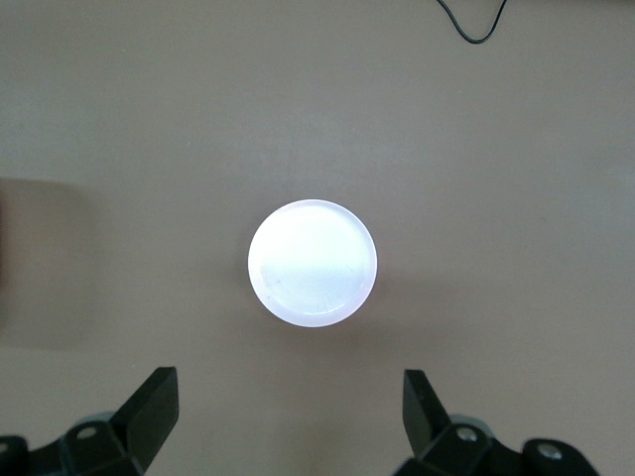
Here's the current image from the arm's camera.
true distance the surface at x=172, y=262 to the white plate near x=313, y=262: 21.3 centimeters.
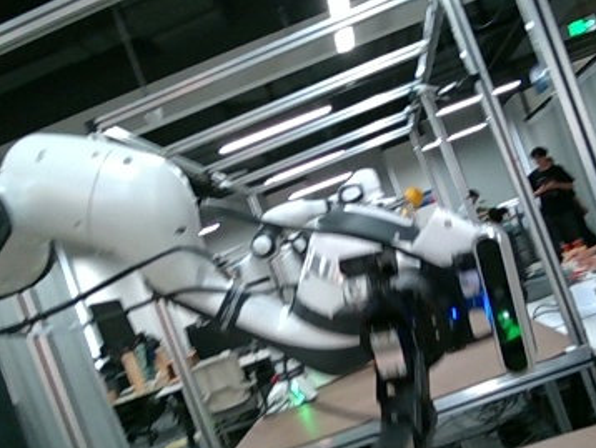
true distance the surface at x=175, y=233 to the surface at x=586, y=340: 168.1 centimeters.
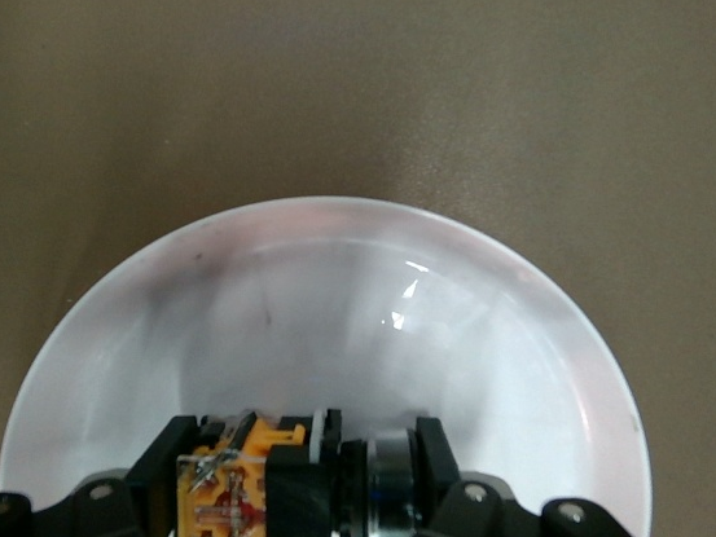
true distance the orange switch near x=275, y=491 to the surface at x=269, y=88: 11.3 centimeters.
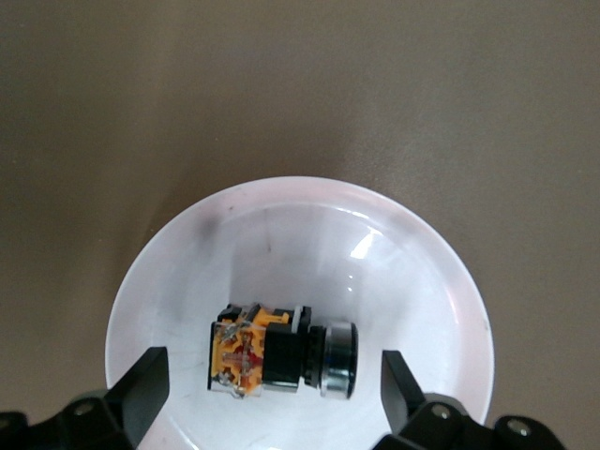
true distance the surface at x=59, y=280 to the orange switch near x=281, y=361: 12.8 centimeters.
